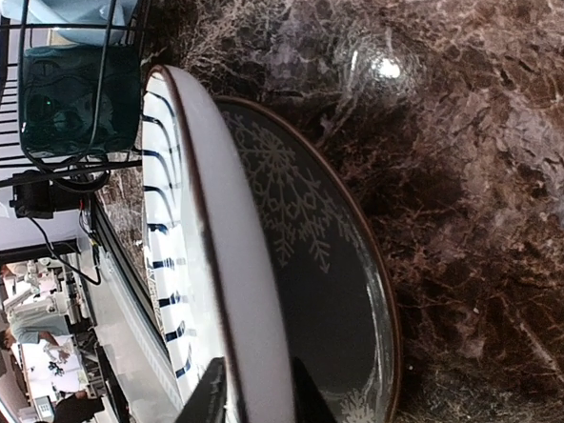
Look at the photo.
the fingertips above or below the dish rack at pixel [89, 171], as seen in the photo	below
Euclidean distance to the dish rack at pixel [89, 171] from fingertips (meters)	0.184
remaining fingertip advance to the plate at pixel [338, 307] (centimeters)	2.1
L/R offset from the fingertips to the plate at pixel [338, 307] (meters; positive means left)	-0.029
